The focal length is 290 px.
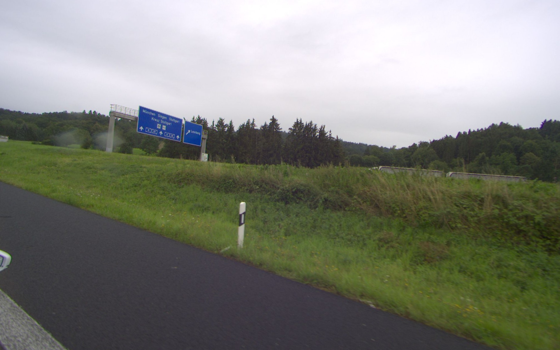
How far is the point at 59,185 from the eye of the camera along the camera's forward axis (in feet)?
43.3

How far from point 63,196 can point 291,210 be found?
7667 mm

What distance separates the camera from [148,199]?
1152 cm

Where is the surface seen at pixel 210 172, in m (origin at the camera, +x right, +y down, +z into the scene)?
(-3.19, -0.44, 13.02)

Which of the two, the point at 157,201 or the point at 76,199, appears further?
the point at 157,201

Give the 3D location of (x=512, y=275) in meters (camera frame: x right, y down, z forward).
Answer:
(4.73, 1.83, 5.88)

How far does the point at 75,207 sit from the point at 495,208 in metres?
11.7

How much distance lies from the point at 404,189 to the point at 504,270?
3.62 metres

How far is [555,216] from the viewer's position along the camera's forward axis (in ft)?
22.4

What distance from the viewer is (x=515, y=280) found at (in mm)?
5797

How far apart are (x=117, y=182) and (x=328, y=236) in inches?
455

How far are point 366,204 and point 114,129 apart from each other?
43382mm

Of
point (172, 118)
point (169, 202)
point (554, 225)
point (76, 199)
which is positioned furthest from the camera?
point (172, 118)

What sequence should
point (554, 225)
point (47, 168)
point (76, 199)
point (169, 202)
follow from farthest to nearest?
point (47, 168)
point (169, 202)
point (76, 199)
point (554, 225)

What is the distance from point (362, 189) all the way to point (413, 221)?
1836 millimetres

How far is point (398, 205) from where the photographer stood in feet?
27.9

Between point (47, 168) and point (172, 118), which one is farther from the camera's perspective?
point (172, 118)

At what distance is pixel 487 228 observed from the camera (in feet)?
24.3

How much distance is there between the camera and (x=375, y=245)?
7.21m

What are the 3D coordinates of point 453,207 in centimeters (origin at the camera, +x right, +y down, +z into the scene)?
(481, 66, 802)

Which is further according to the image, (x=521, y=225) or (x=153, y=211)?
(x=153, y=211)

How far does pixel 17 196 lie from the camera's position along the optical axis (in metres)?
8.80

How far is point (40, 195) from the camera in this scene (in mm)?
9507
